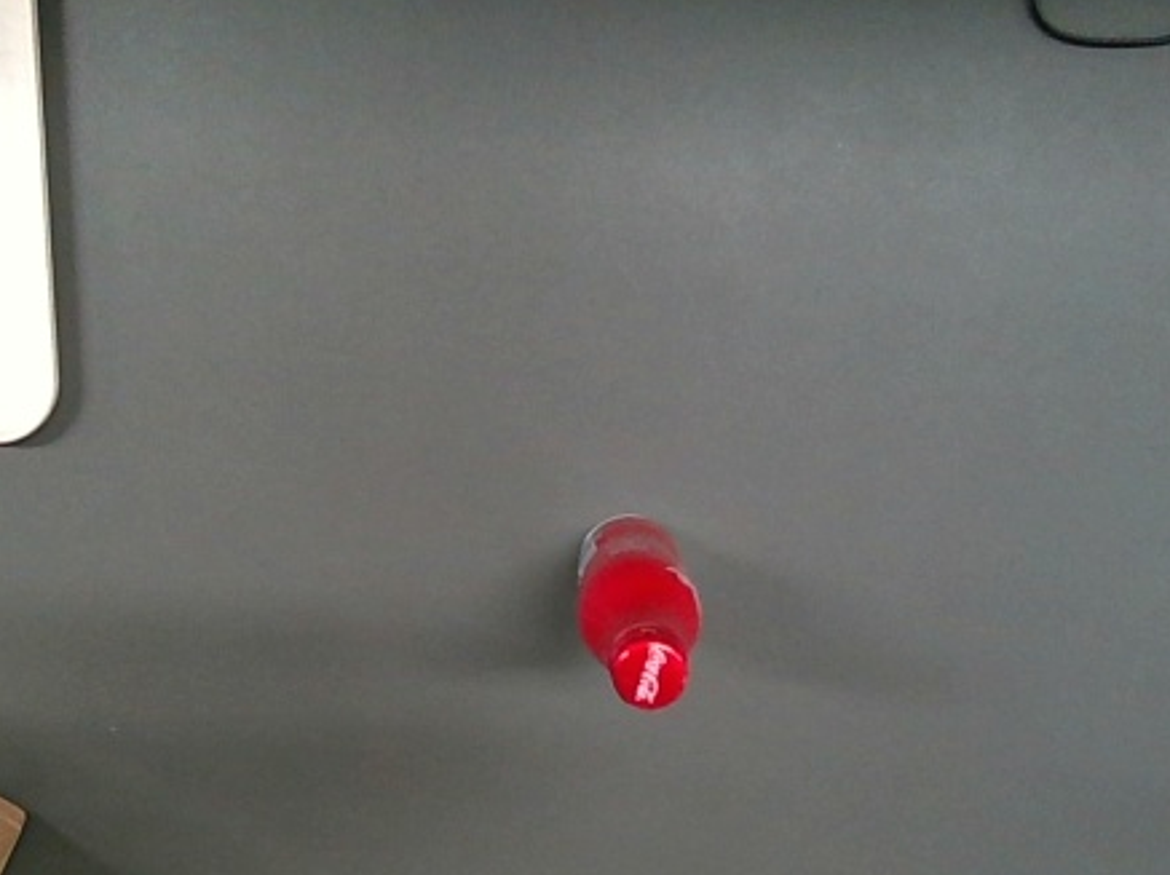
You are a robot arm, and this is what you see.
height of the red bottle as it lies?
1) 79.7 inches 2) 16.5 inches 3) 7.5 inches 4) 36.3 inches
3
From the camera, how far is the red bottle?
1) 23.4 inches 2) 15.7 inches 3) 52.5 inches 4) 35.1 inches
2
